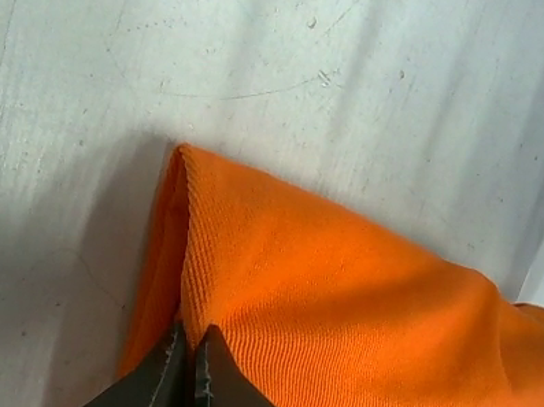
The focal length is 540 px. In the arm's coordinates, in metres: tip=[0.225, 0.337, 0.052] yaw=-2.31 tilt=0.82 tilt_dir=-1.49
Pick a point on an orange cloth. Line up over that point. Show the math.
Orange cloth: pixel (365, 333)
Spot straight below the gripper: (147, 309)
Error right in the picture ≈ 0.074 m
Error up in the picture ≈ -0.017 m
Picture right, in the arm's axes = (cos(yaw), sin(yaw)) = (cos(-2.31), sin(-2.31)) = (-0.674, -0.739)
Picture up, in the arm's axes = (-sin(yaw), cos(yaw)) = (0.739, -0.674)
Move = error right * picture right + error up * picture up = 0.074 * (-0.674, -0.739) + (-0.017) * (0.739, -0.674) = (-0.062, -0.043) m
Target = tip + move = (0.225, 0.337) + (-0.062, -0.043) = (0.163, 0.294) m
Length of the move = sqrt((-0.062)^2 + (-0.043)^2) = 0.075 m
Lined up to begin with (within 0.02 m)? 0.075 >= 0.02, so no
